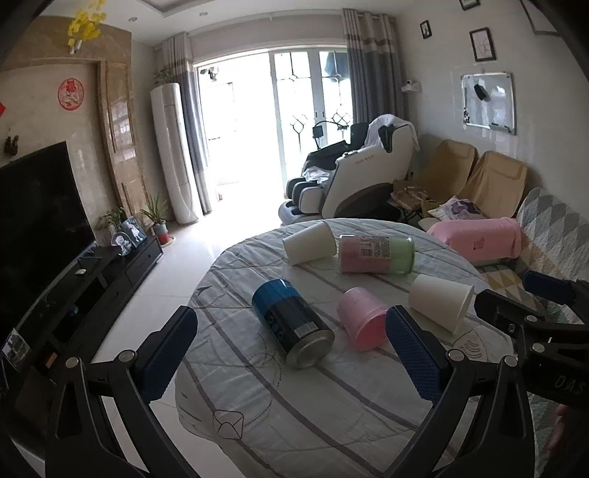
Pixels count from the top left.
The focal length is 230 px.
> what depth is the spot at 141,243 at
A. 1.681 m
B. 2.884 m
A.
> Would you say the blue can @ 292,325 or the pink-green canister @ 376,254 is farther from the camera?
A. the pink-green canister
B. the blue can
A.
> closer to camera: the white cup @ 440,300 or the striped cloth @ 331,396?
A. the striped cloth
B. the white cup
A.
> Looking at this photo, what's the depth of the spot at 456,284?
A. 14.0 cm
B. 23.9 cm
B.
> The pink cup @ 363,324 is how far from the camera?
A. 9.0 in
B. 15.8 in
A.
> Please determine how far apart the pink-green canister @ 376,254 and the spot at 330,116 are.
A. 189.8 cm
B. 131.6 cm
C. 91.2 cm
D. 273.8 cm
D.
